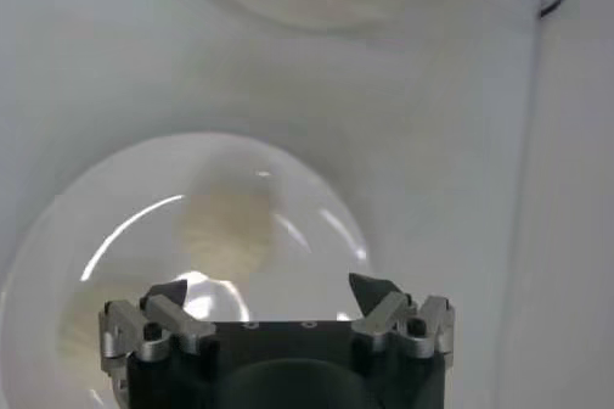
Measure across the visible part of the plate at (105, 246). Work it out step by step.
True size ~ 28.8 cm
Opposite edges: (0, 322), (337, 196)
Apparent size = sqrt((337 - 0)**2 + (322 - 196)**2) = 360 px
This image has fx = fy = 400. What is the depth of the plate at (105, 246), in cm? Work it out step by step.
Depth = focal length * true size / apparent size = 400 * 28.8 / 360 = 32.0 cm
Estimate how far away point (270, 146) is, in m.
0.34
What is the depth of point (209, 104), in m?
0.35
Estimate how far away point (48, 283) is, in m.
0.31
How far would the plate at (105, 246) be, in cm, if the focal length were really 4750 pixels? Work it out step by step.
Depth = focal length * true size / apparent size = 4750 * 28.8 / 360 = 380.0 cm
